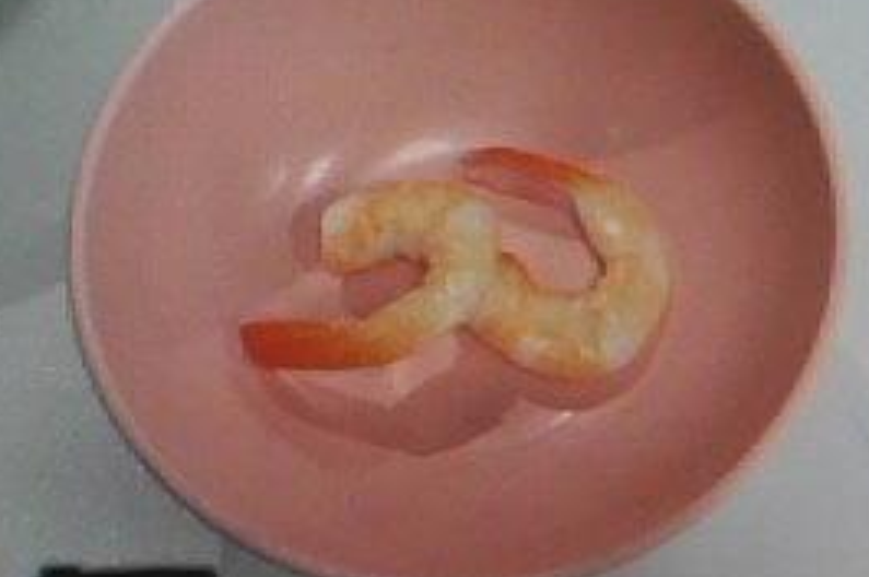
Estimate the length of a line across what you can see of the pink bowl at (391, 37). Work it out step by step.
Physical size ≈ 13.2 cm
Opposite edges: (73, 244), (841, 244)
Apparent size = 841 − 73 = 768 px
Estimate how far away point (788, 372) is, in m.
0.273
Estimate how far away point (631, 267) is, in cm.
32.6
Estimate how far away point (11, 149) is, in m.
0.353
